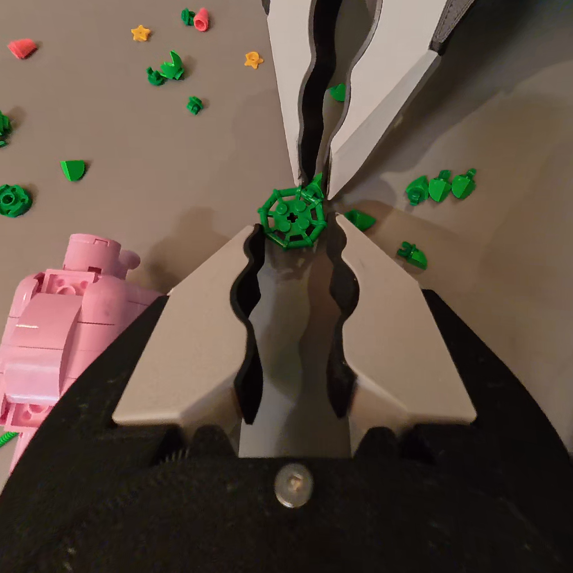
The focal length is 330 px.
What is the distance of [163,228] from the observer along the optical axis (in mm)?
159

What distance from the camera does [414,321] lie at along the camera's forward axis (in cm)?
8.5

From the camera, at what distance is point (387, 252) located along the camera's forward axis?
154mm

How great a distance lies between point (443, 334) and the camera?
0.081 metres

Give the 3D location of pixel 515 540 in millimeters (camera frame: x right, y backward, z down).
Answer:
(31, -47, 34)

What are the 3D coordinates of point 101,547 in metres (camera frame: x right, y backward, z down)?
(-0.024, -0.048, 0.034)

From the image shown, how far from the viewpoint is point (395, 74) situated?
98 mm

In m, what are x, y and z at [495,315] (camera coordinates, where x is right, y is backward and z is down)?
(0.095, -0.147, 0.012)

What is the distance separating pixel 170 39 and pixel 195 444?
20.8 centimetres

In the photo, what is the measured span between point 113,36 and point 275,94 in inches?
3.88

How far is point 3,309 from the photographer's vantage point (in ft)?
0.512

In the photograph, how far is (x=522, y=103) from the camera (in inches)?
6.36

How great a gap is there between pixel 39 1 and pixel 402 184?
23.2 centimetres

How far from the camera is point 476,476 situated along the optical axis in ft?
0.186

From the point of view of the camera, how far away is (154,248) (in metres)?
0.158
